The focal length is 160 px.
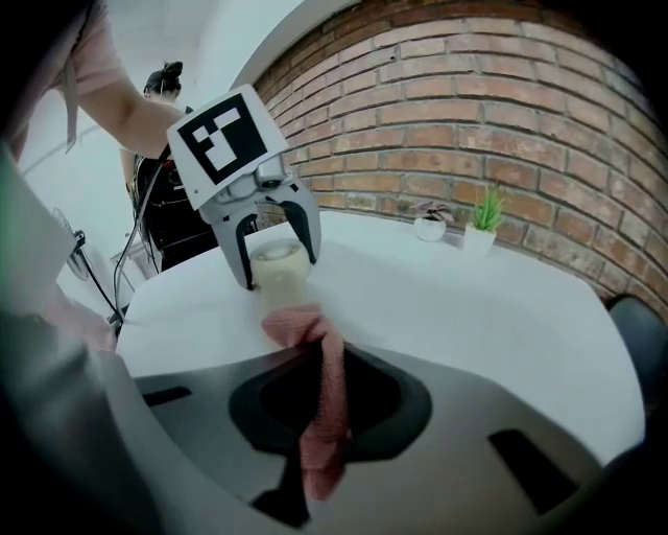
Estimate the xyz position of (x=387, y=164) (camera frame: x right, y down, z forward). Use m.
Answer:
(0.134, -0.255, 0.355)

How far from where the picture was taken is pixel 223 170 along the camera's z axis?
0.096m

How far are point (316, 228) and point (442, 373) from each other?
0.202 m

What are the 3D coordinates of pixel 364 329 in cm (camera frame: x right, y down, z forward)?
(2.6, 5.8, 13.1)

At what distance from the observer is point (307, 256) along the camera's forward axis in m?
0.201

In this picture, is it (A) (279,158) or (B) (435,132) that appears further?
(B) (435,132)

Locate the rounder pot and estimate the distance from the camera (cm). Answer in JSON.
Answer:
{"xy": [430, 232], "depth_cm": 26.3}

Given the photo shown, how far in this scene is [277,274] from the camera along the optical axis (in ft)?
0.538

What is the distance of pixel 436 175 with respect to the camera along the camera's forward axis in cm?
29.1

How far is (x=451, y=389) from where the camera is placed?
91 millimetres

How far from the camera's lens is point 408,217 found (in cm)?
38.0

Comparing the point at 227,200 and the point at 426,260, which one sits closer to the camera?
the point at 227,200

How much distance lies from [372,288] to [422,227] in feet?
0.591

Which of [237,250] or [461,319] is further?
[237,250]

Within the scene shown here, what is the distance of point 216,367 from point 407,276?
22.9 centimetres

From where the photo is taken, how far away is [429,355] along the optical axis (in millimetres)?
101

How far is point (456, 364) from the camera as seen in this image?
3.51 inches

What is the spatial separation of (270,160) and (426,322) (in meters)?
0.199
